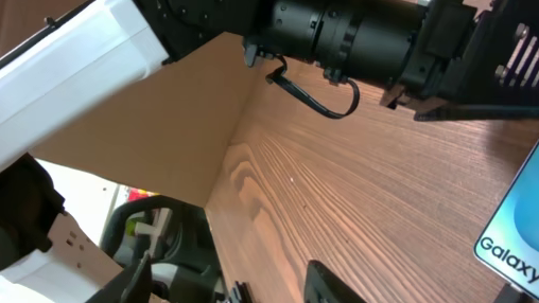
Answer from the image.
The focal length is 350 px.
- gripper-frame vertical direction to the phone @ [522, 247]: down
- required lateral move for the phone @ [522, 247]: right
